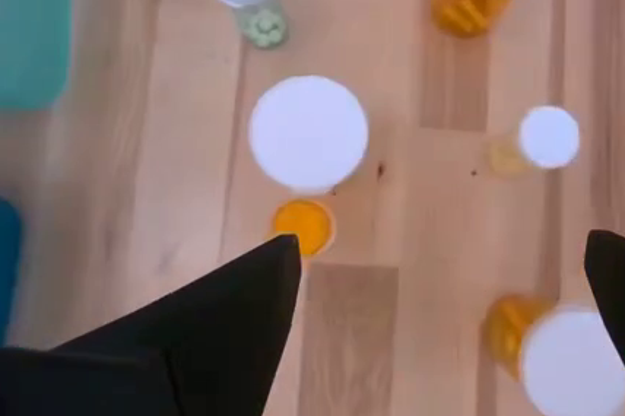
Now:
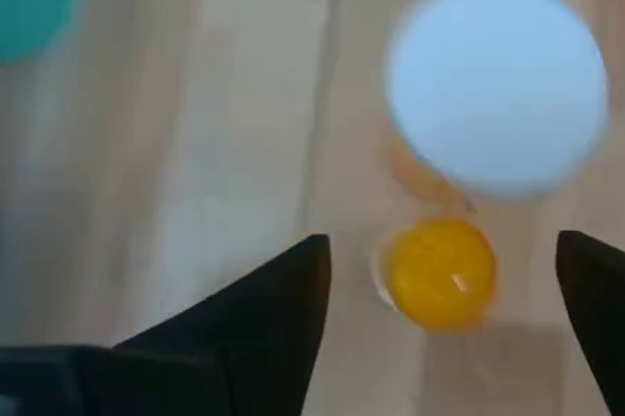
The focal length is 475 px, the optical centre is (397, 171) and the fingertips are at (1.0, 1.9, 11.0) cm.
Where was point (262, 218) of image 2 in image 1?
[200, 207]
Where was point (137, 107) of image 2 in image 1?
[115, 136]
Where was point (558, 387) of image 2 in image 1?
[392, 306]
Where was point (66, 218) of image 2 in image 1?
[73, 212]
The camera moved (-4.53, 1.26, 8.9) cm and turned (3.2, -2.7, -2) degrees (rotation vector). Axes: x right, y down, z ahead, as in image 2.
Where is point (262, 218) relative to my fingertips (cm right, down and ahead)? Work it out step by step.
In image 1: (200, 207)
Lens distortion: small
Without the rotation = (200, 207) rotated by (-3.2, 2.7, 2) degrees = (223, 226)
Disparity in x = 223 - 262 = -39 px
Pixels from centre = 223 - 397 = -174 px
Depth = (focal length * move right - pixels from centre * move ahead) / disparity = (475 * (-4.53) - (-174) * 8.9) / (-39) = (-2151.75 - (-1548.6)) / (-39) = -603.15 / (-39) = 15.5 cm
Right of the camera = (x - centre x) * depth / focal length = (262 - 397) * 15.5 / 475 = -4.4 cm
Down from the camera = (y - centre y) * depth / focal length = (218 - 171) * 15.5 / 475 = 1.5 cm
Offset = (right, down, depth) - fingertips = (-4.4, 1.5, 15.5) - (1.0, 1.9, 11.0) = (-5.4, -0.4, 4.5) cm
If I closed now, would that point be between the fingertips? no
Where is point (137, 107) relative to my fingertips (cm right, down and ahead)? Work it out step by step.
In image 1: (115, 136)
Lens distortion: small
Without the rotation = (115, 136) rotated by (-3.2, 2.7, 2) degrees = (146, 154)
Disparity in y = 154 - 107 = 47 px
Pixels from centre = 154 - 171 = -17 px
Depth = (focal length * move down - pixels from centre * move ahead) / disparity = (475 * 1.26 - (-17) * 8.9) / 47 = (598.5 - (-151.3)) / 47 = 749.8 / 47 = 16.0 cm
Right of the camera = (x - centre x) * depth / focal length = (137 - 397) * 16.0 / 475 = -8.8 cm
Down from the camera = (y - centre y) * depth / focal length = (107 - 171) * 16.0 / 475 = -2.2 cm
Offset = (right, down, depth) - fingertips = (-8.8, -2.2, 16.0) - (1.0, 1.9, 11.0) = (-9.8, -4.1, 5.0) cm
If I closed now, would that point be between the fingertips? no
